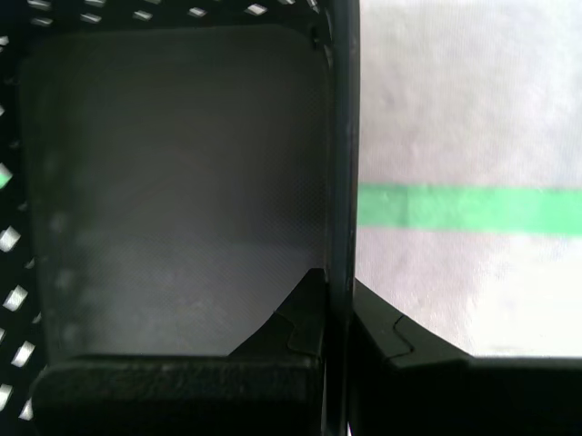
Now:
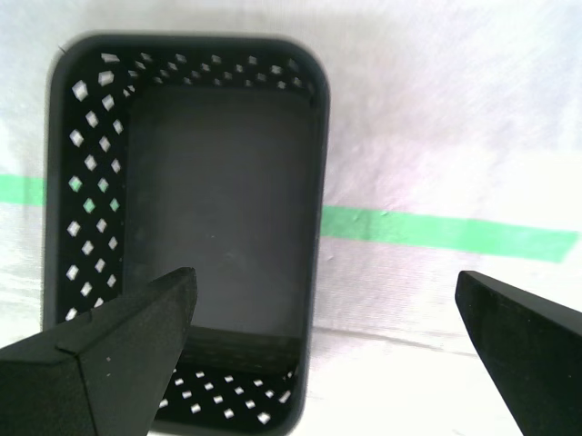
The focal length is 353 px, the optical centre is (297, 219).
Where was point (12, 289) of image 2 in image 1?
out of view
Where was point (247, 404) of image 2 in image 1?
out of view
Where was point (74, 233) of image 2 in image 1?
out of view
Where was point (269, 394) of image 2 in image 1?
out of view
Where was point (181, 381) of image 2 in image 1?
out of view
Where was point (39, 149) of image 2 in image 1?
out of view
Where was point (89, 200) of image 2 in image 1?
out of view
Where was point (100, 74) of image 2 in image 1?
out of view
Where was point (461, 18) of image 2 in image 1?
out of view
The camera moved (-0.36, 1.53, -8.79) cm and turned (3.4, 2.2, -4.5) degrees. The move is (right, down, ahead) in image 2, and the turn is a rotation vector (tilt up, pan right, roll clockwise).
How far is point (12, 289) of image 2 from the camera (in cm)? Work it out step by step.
In image 1: out of view, so can't triangulate
Depth ≈ 24.3 cm
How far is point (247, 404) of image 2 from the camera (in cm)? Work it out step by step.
In image 1: out of view, so can't triangulate
Depth ≈ 19.9 cm
